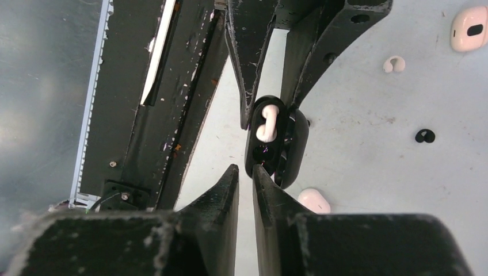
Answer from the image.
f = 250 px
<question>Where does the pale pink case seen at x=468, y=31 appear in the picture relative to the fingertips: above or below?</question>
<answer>The pale pink case seen at x=468, y=31 appears above the fingertips in the picture.</answer>
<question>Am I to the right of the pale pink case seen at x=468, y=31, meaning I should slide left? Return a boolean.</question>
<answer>False</answer>
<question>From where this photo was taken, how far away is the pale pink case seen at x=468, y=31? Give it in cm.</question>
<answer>Depth: 31.7 centimeters.</answer>
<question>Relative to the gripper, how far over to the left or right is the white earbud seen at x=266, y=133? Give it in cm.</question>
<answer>1.5 centimeters to the right to line up with the white earbud seen at x=266, y=133.</answer>
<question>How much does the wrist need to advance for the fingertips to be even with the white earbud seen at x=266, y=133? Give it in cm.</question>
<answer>3.1 centimeters from the fingertips.</answer>
